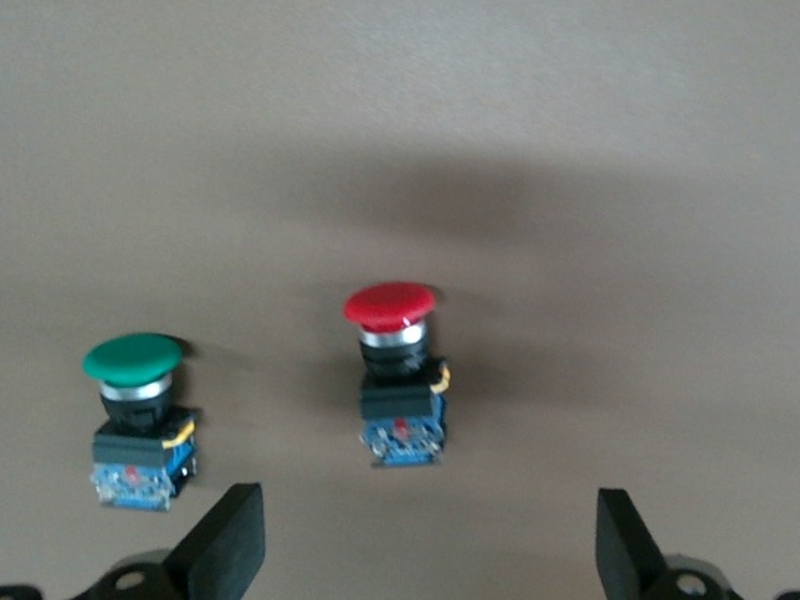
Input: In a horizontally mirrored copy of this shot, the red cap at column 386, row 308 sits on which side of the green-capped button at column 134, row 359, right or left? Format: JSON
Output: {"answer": "left"}
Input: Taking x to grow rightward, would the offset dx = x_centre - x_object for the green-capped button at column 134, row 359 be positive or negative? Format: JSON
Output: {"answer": "positive"}
